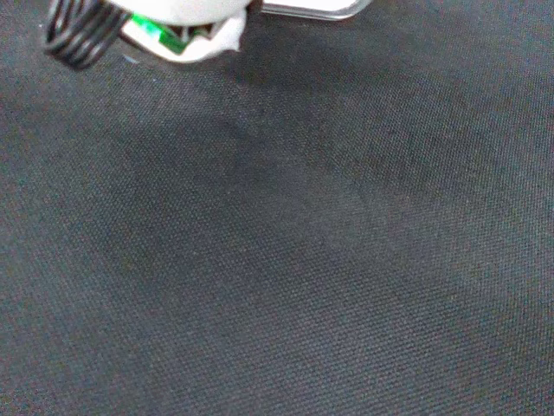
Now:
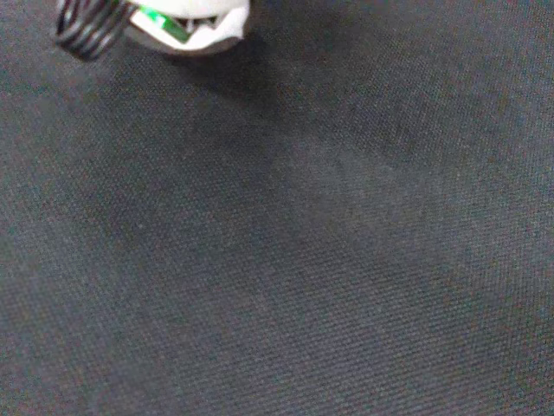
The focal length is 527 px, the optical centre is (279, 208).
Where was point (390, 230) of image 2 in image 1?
[410, 251]
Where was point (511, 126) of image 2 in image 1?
[511, 156]
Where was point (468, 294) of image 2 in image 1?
[481, 306]
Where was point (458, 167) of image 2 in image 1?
[466, 194]
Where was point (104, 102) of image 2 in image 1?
[156, 145]
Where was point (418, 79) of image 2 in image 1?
[427, 116]
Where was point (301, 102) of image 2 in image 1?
[326, 140]
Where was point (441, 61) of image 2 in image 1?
[446, 100]
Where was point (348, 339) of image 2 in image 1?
[379, 347]
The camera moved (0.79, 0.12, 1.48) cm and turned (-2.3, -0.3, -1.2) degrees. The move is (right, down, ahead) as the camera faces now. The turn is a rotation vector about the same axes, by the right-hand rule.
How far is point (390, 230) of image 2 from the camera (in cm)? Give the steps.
Same point in image 1: (410, 251)
Lens distortion: small
With the camera's turn undone = (410, 251) rotated by (2.3, 0.3, 1.2) degrees = (412, 233)
Shift in x = 412 - 390 = 22 px
Pixels from centre = 412 - 279 = 133 px
Depth = (focal length * move right - pixels from centre * move ahead) / shift = (527 * 0.79 - 133 * 1.48) / 22 = (416.33 - 196.84) / 22 = 219.49 / 22 = 10.0 cm
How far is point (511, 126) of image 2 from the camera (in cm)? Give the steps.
Same point in image 1: (511, 156)
Lens distortion: small
With the camera's turn undone = (511, 156) rotated by (2.3, 0.3, 1.2) degrees = (517, 139)
Shift in y = 139 - 126 = 13 px
Pixels from centre = 139 - 208 = -69 px
Depth = (focal length * move down - pixels from centre * move ahead) / shift = (527 * 0.12 - (-69) * 1.48) / 13 = (63.24 - (-102.12)) / 13 = 165.36 / 13 = 12.7 cm
